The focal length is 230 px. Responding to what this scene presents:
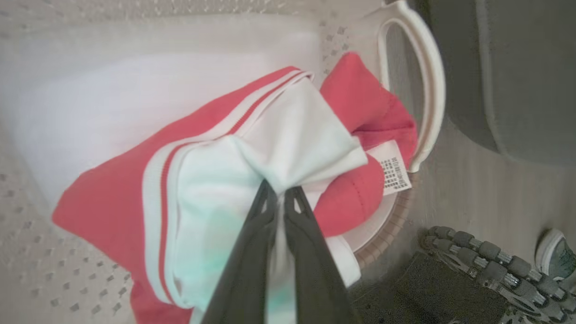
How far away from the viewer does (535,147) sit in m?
0.234

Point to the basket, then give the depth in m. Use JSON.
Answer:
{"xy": [431, 79], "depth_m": 0.142}

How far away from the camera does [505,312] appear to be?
25.4 cm

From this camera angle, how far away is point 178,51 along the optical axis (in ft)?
0.630

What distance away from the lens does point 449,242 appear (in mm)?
339

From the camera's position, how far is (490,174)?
48.4 cm

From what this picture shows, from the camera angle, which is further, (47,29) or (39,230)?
(39,230)

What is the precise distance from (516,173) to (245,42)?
0.678 m

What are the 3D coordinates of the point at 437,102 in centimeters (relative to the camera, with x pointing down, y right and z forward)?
(-3.8, 9.6, 14.5)

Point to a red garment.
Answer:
(106, 205)

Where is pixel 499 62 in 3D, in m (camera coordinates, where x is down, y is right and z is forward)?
(-0.102, 0.217, 0.223)

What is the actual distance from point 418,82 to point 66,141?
17.85 inches

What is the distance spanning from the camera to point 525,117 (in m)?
0.225

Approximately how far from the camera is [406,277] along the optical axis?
1.190 ft

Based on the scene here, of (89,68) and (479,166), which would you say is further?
(479,166)

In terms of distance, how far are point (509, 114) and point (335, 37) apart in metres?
0.211

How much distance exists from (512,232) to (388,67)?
551 mm

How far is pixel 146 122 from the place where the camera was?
0.197 meters
